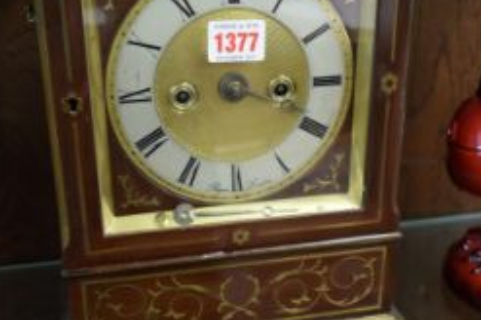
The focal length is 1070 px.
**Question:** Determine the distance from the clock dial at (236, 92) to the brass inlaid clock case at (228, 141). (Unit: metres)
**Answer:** about 0.034 m

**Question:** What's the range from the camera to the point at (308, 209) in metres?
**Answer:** about 0.709 m

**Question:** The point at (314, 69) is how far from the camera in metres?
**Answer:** about 0.679 m

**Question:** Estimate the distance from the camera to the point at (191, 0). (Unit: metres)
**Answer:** about 0.648 m

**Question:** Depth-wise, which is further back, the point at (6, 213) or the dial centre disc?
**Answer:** the point at (6, 213)

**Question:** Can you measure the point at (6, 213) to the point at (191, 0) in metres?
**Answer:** about 0.305 m

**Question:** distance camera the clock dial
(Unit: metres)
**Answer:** about 0.672 m

